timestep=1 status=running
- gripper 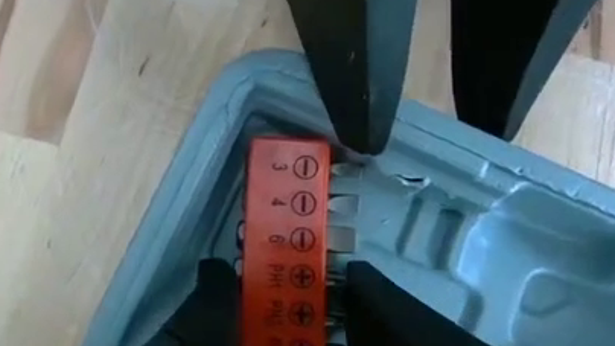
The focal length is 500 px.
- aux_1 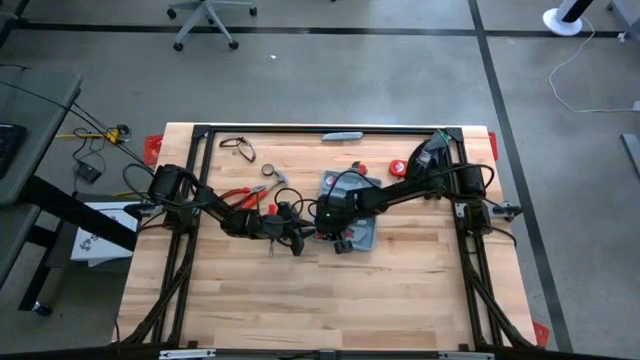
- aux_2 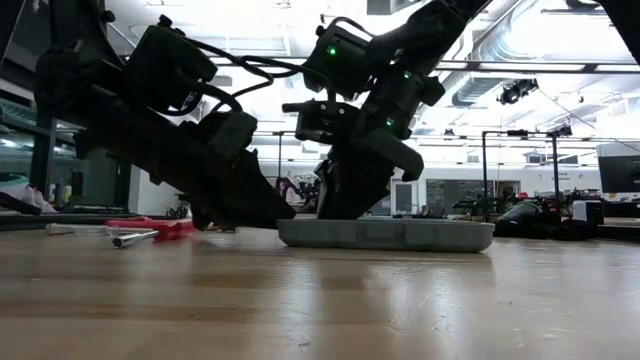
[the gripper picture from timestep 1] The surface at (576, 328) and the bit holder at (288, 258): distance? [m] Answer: 0.066 meters
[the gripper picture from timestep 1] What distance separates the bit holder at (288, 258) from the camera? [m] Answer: 0.103 meters
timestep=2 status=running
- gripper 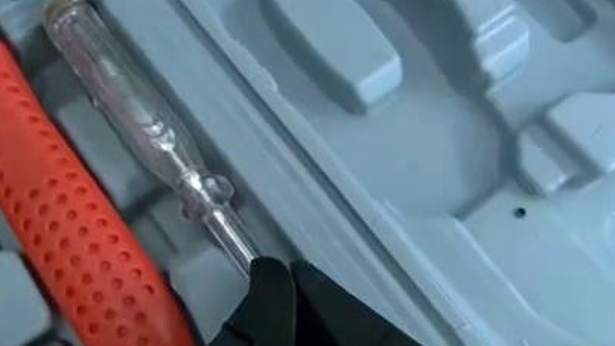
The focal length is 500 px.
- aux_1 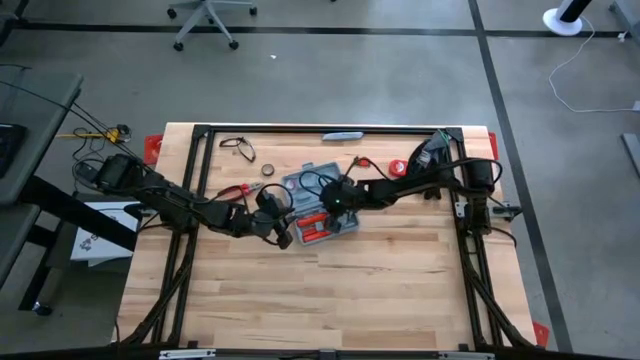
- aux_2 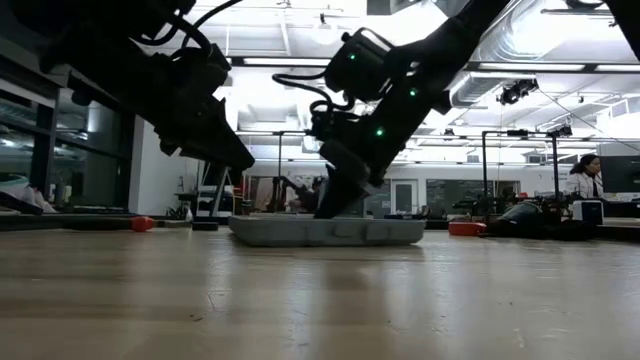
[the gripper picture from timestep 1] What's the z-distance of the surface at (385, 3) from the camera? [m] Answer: 0.080 meters
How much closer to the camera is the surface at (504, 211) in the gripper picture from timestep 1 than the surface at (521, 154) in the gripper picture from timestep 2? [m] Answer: 0.032 meters
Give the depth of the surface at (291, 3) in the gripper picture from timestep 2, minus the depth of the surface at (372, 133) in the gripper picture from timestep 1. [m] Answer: 0.058 meters
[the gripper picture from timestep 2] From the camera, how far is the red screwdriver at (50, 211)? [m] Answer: 0.106 meters
